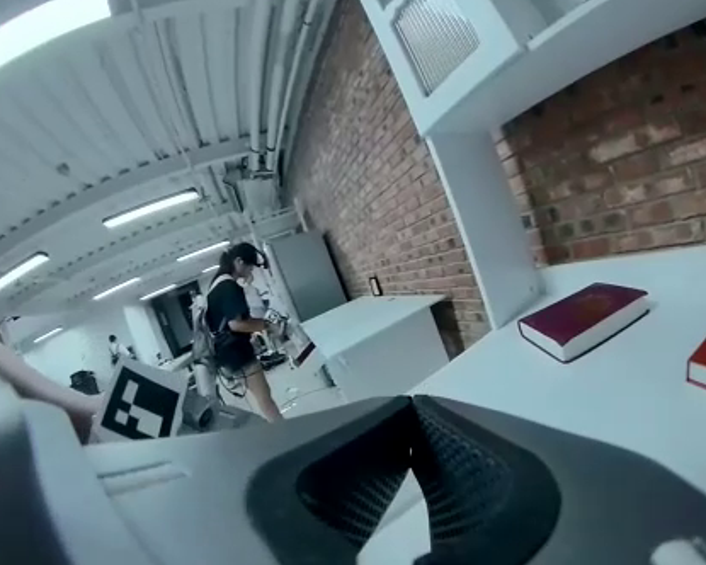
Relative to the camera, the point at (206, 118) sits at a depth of 2131 mm.
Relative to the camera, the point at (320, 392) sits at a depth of 2463 mm.
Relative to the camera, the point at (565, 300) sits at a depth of 422 mm.
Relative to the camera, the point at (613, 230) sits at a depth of 418 mm.
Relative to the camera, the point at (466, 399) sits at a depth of 383 mm.
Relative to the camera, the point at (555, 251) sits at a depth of 593 mm.
